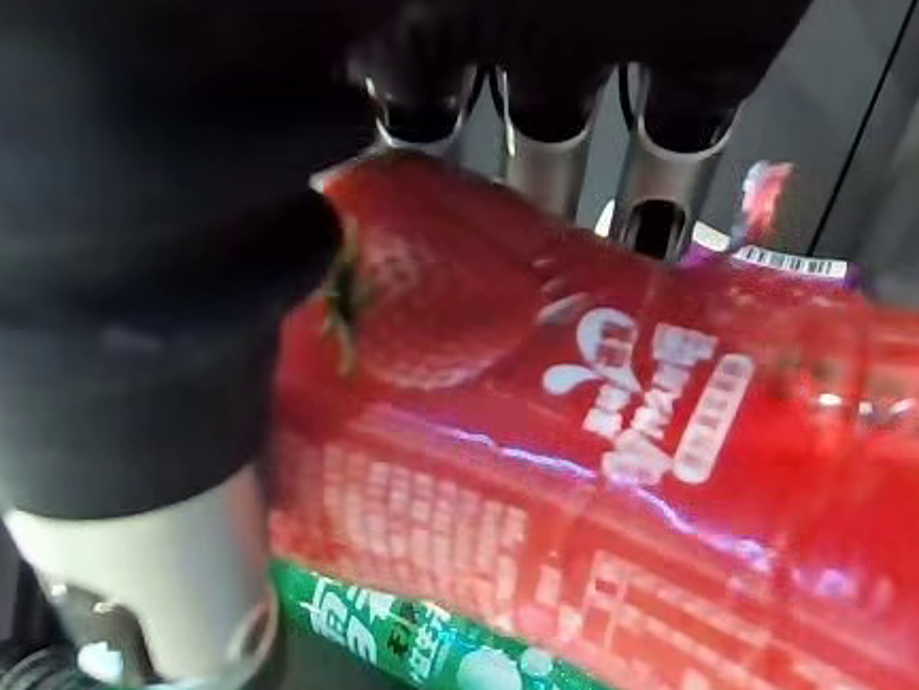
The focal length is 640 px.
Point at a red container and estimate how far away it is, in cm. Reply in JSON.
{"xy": [769, 497], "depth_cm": 7.5}
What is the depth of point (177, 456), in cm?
6.2
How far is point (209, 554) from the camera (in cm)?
7.1
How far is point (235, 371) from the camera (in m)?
0.06
